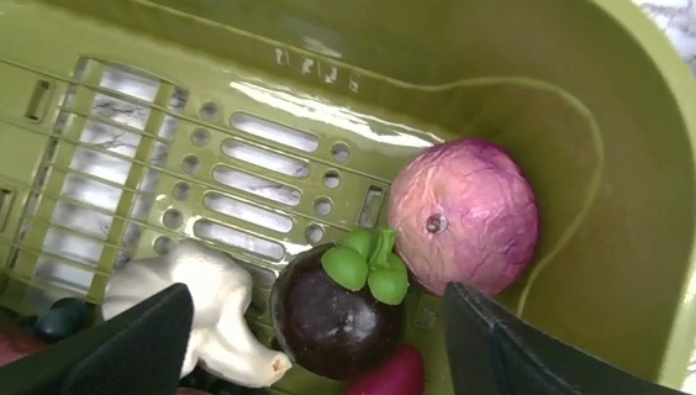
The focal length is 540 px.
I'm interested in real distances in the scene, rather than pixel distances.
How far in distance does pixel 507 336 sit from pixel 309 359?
0.151 metres

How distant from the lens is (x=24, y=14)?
302mm

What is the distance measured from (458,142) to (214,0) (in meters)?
0.129

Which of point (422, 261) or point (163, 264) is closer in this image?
point (422, 261)

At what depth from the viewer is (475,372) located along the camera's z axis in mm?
115

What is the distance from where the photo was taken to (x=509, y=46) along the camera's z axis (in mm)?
200

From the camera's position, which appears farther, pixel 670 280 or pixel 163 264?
pixel 163 264

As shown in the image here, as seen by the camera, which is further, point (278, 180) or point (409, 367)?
point (278, 180)

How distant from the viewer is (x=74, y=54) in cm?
30.3

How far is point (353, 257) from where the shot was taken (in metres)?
0.235

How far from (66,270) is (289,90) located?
16.0 cm

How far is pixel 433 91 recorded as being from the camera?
0.259 m

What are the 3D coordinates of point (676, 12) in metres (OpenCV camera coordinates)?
(0.205, -0.114, 0.338)

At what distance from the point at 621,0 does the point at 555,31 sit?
2.3cm

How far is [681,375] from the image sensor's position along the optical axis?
14.7 cm

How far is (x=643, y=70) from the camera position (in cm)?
16.3

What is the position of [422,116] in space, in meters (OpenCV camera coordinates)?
(0.040, -0.043, 0.292)
